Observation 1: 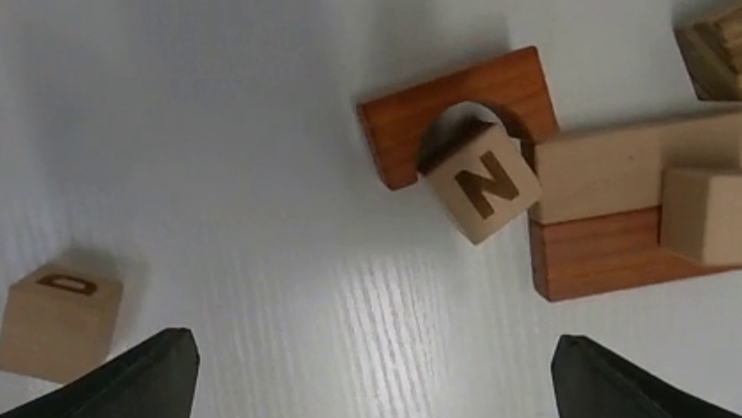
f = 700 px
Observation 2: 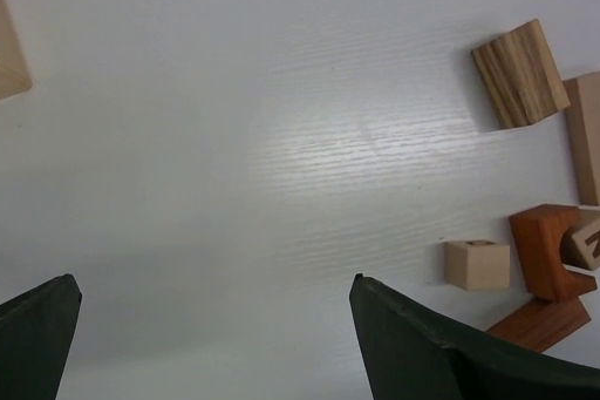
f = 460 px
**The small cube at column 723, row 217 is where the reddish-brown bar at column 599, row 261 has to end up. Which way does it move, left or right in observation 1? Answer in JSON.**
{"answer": "right"}

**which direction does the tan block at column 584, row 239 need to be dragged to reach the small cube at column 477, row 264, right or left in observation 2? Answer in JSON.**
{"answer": "left"}

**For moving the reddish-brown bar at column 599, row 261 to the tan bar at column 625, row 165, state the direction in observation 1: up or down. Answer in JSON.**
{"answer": "up"}

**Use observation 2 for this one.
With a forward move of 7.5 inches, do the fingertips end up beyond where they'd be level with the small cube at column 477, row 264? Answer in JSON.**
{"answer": true}

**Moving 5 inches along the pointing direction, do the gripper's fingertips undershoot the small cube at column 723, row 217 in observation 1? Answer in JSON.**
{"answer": false}

